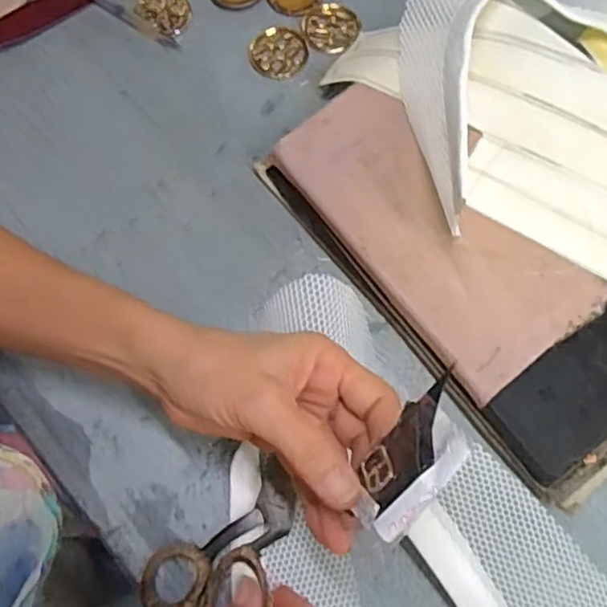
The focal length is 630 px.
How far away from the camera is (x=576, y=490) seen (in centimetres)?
39.4

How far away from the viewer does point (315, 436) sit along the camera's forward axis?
0.948 feet

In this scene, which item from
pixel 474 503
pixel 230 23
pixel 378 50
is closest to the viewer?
pixel 474 503

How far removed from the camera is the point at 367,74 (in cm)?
44.9

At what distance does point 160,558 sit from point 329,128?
0.301m

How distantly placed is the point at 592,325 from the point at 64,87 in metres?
0.424

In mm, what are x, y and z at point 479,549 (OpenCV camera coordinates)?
(102, 143, 365)

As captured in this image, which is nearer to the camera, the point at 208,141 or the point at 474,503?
the point at 474,503

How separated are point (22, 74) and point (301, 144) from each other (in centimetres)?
24.1

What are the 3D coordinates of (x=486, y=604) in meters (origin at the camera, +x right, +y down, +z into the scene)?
(0.105, 0.173, 0.361)

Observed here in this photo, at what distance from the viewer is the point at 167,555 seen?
387 millimetres

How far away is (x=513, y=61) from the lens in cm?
42.2

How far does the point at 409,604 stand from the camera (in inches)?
15.24

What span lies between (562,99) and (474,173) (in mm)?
75

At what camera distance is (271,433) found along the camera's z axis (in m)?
0.293

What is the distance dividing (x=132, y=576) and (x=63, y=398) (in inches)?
4.86

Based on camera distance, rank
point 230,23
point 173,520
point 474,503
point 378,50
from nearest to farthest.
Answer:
point 474,503
point 173,520
point 378,50
point 230,23

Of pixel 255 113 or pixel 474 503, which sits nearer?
pixel 474 503

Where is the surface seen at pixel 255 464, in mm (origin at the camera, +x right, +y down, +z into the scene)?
(-30, 103, 402)

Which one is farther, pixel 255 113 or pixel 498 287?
pixel 255 113

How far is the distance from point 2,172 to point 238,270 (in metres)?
0.197

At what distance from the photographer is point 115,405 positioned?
0.423 meters

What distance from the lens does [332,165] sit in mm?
431
